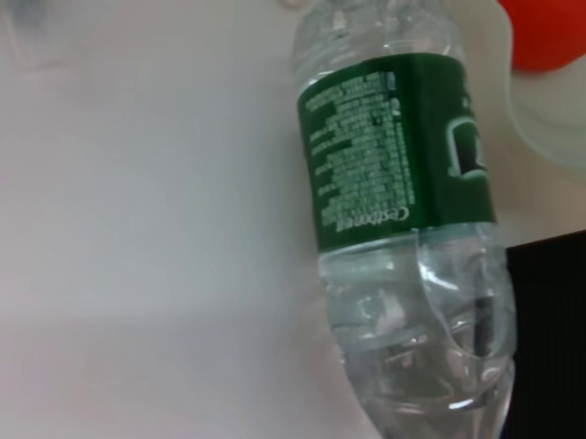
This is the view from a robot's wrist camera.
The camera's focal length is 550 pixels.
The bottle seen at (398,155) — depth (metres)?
0.162 metres.
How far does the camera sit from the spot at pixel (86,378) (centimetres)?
17.0 centimetres.
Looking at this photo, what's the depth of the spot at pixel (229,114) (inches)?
8.1 inches.
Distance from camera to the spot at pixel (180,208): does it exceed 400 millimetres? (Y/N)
N.
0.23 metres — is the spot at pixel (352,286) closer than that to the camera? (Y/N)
Y.
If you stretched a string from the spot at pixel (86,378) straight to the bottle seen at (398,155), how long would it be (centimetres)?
11.5 centimetres.
